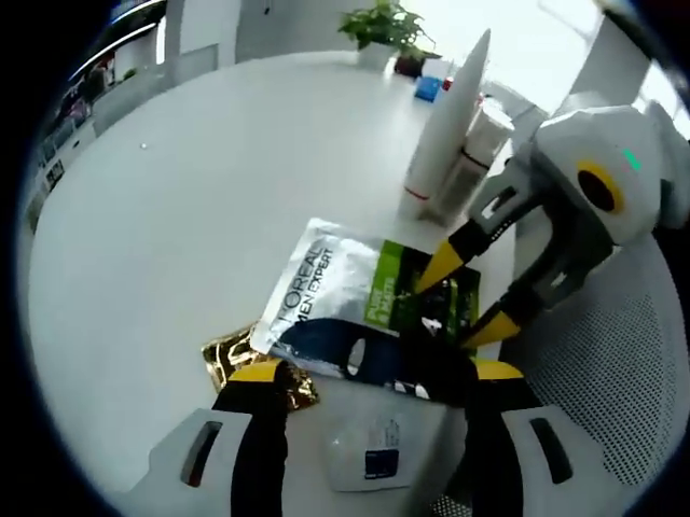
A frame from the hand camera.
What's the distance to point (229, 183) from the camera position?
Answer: Approx. 19.6cm.
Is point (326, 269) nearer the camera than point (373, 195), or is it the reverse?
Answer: Point (326, 269).
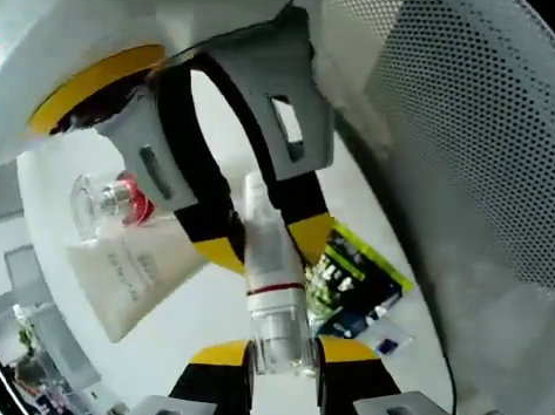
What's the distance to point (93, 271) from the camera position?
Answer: Approx. 10.7cm.
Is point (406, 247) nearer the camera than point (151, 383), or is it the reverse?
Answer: Point (406, 247).
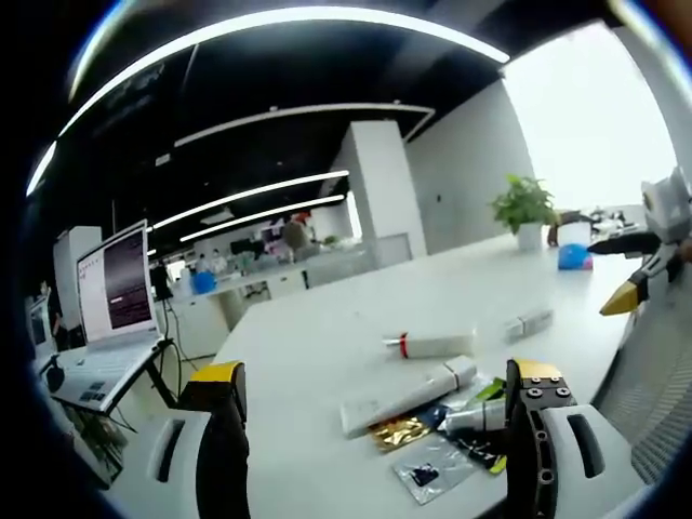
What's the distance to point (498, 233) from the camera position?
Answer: Approx. 241.1cm.
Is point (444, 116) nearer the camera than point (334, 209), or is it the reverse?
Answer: Point (444, 116).
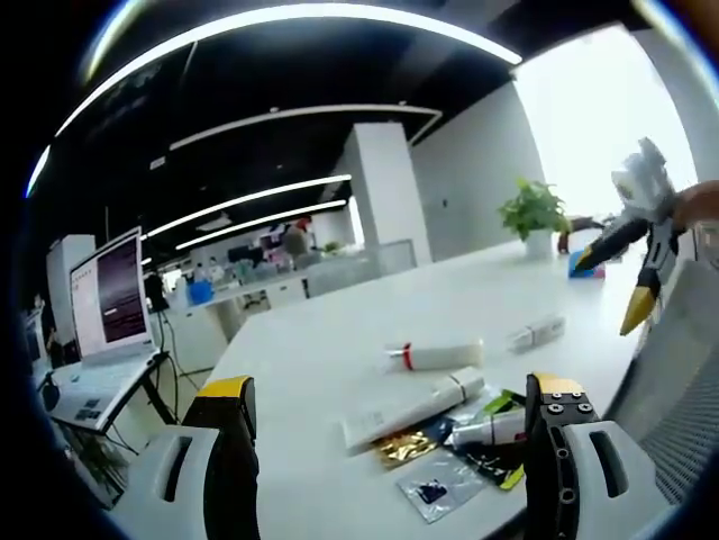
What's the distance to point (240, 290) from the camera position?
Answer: Approx. 240.9cm.
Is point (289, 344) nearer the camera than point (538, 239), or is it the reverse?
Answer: Point (289, 344).
